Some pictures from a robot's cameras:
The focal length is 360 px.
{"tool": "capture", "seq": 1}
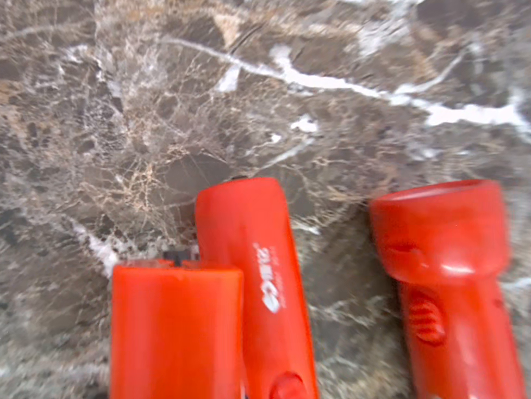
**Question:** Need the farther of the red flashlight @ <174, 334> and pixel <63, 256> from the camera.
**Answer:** pixel <63, 256>

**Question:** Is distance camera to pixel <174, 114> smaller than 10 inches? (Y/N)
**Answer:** Y

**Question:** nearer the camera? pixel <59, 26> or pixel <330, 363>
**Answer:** pixel <59, 26>

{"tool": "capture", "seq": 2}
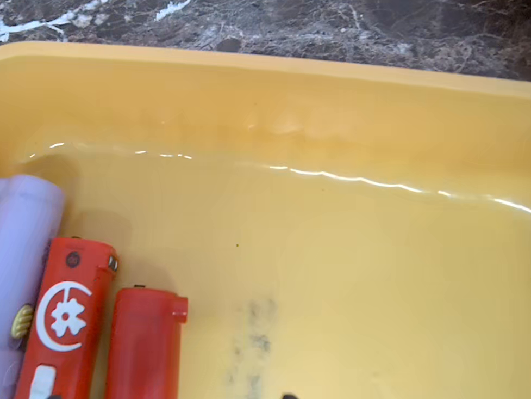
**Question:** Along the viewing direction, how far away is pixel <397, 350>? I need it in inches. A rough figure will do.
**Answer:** 9

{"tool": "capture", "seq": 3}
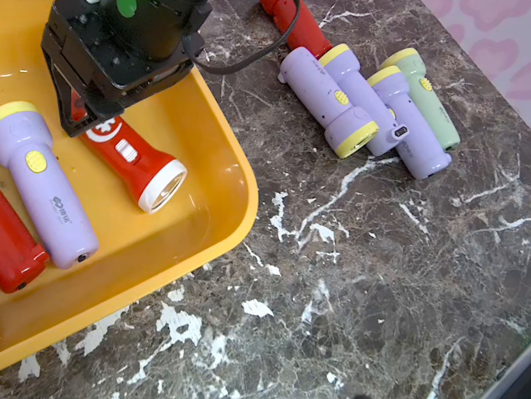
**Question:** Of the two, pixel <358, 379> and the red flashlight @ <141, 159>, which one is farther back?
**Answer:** pixel <358, 379>

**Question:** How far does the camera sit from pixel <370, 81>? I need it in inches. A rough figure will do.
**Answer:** 18

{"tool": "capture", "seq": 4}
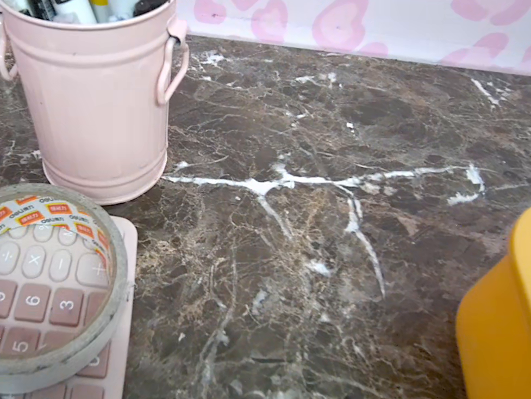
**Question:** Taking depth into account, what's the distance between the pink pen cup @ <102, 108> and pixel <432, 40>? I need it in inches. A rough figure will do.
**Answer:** 16

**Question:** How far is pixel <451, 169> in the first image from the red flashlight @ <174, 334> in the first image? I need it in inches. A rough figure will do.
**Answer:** 7

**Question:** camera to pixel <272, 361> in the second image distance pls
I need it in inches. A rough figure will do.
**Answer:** 8

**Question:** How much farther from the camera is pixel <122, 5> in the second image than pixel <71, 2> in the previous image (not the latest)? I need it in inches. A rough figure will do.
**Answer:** 2

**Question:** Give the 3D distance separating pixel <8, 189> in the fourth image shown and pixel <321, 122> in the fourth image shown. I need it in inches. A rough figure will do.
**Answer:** 10

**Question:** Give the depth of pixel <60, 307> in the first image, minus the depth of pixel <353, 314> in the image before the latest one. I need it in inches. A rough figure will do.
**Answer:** -9

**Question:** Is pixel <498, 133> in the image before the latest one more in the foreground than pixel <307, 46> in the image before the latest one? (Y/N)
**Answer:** N

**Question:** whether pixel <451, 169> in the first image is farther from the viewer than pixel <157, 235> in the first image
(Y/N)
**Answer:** Y

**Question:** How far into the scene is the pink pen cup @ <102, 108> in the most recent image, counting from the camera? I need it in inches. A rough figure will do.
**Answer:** 7

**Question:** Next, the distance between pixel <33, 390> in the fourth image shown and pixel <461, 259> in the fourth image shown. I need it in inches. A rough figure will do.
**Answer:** 10

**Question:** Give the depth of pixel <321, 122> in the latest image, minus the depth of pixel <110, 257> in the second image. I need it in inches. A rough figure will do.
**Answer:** 6

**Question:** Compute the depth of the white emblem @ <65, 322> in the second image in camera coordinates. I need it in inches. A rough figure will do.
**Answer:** 6

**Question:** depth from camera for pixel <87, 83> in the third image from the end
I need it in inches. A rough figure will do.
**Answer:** 7

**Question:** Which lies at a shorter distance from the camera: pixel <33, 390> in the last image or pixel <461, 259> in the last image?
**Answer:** pixel <33, 390> in the last image

